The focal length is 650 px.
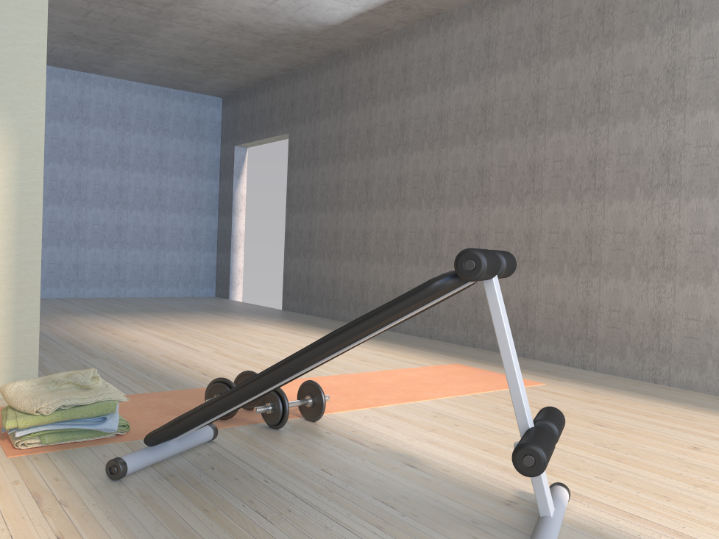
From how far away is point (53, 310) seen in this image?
6.52 metres

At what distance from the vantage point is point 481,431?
2.72 meters

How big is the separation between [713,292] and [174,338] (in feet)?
12.0

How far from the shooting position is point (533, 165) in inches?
186

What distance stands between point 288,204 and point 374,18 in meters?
2.54

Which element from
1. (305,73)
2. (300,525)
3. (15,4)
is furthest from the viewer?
(305,73)

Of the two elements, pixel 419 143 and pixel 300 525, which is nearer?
pixel 300 525

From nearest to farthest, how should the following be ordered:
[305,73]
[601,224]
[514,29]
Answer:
[601,224], [514,29], [305,73]

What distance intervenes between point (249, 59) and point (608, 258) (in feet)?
15.2

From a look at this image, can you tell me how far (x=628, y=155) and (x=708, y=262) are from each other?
85 cm

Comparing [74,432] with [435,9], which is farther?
[435,9]

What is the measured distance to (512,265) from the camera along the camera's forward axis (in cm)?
188

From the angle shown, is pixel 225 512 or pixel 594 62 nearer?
pixel 225 512

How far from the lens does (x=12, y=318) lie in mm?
2945

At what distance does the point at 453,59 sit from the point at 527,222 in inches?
62.9

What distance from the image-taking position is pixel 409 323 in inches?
228

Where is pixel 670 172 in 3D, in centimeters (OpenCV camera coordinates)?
(186, -58, 390)

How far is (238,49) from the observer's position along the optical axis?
680 cm

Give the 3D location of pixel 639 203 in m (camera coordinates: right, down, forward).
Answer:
(1.74, -0.41, 4.06)

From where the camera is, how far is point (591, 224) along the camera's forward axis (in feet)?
14.2

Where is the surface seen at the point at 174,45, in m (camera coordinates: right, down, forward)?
(-1.91, -2.31, 6.75)

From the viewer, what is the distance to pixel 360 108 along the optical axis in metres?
6.44

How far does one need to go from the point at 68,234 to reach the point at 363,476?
6.95 metres
